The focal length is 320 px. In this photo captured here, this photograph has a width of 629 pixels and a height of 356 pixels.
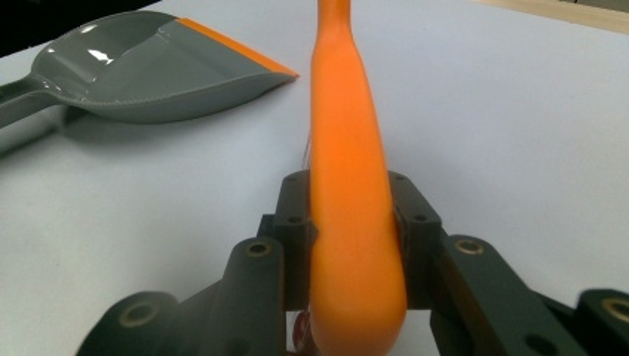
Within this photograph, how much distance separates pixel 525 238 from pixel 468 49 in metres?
0.17

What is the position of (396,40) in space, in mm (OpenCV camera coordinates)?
(72, -119, 279)

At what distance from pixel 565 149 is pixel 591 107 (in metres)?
0.05

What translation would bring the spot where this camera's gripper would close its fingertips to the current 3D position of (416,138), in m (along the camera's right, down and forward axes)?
(0.054, -0.030, 0.085)

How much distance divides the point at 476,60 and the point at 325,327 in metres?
0.25

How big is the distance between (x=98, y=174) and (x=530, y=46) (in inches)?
12.89

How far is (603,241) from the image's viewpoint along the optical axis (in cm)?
14.4

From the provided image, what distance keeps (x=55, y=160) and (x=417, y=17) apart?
31.8cm

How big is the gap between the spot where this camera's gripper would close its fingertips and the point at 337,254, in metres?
0.04

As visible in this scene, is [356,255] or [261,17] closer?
[356,255]

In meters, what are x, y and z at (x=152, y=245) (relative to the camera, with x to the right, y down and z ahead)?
(-0.082, 0.035, 0.162)

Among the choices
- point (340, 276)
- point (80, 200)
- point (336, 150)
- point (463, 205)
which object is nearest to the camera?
point (340, 276)

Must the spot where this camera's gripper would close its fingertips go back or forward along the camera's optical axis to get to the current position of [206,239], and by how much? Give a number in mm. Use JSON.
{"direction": "forward", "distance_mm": 49}

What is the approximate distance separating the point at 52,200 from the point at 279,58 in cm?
19.1

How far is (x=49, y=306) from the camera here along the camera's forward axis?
14.5cm

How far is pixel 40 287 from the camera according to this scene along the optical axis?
15.2cm

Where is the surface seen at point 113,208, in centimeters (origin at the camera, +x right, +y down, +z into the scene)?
(-11.3, 1.8, 18.1)

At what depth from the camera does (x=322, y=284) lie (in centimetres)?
7.6

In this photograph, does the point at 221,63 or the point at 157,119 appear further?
the point at 221,63

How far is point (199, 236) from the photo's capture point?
6.44 inches

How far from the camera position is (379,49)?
0.27 meters

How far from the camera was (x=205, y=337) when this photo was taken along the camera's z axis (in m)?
0.05

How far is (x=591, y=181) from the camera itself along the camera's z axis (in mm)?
165

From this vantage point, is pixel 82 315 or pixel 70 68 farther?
pixel 70 68

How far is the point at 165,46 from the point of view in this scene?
0.30 meters

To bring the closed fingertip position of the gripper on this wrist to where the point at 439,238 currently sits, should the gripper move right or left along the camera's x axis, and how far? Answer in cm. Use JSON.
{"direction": "right", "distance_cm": 2.0}

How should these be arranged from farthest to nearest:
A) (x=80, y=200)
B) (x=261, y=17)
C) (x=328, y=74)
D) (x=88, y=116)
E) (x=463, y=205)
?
(x=261, y=17) > (x=88, y=116) > (x=80, y=200) > (x=463, y=205) > (x=328, y=74)
